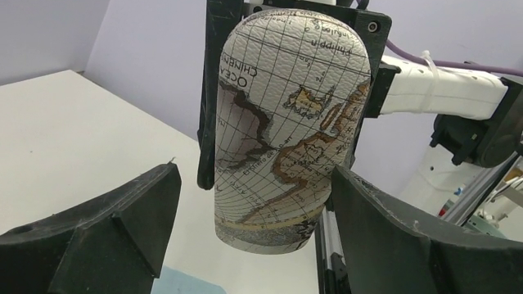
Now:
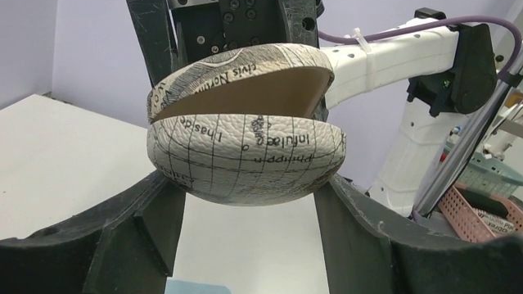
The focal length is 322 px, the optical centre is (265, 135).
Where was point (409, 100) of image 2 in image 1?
[432, 145]
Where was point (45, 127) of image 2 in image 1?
[75, 101]
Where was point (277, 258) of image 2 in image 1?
[273, 272]
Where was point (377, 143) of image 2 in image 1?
[382, 185]
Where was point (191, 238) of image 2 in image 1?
[196, 235]
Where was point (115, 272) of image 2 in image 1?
on the gripper
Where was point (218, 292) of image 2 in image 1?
[214, 291]
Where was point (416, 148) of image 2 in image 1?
[429, 190]
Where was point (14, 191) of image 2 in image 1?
[40, 152]
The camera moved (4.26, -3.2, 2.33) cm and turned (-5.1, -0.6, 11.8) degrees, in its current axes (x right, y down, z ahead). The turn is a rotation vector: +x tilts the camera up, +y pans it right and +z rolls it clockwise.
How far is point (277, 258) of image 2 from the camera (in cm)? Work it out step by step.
In image 1: (273, 272)
Lens distortion: small
With the camera's turn undone = (273, 272) rotated by (5.1, 0.6, -11.8) degrees = (300, 235)
Parallax in x = 300 − 277 = 23 px
Pixels from centre = 300 − 265 = 35 px
Depth = (focal length × move right − pixels from centre × move ahead) ÷ parallax = (322 × 4.26 − 35 × 2.33) ÷ 23 = (1371.72 − 81.55) ÷ 23 = 1290.17 ÷ 23 = 56.1 cm
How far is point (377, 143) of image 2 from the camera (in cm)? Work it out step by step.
In image 1: (382, 185)
Lens distortion: small
With the camera's turn undone = (382, 185) rotated by (5.1, 0.6, -11.8) degrees = (390, 131)
Parallax in x = 390 − 377 = 13 px
Pixels from centre = 390 − 265 = 125 px
Depth = (focal length × move right − pixels from centre × move ahead) ÷ parallax = (322 × 4.26 − 125 × 2.33) ÷ 13 = (1371.72 − 291.25) ÷ 13 = 1080.47 ÷ 13 = 83.1 cm
